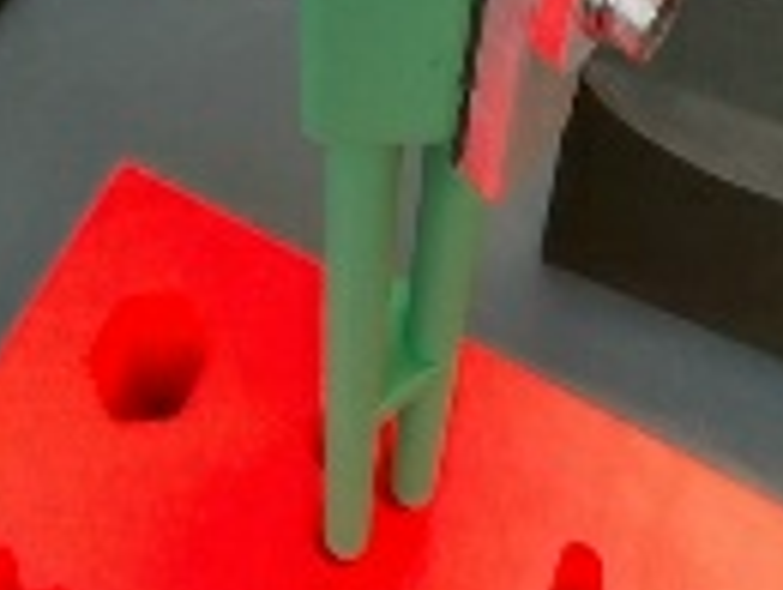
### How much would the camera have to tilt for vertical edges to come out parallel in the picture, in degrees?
57

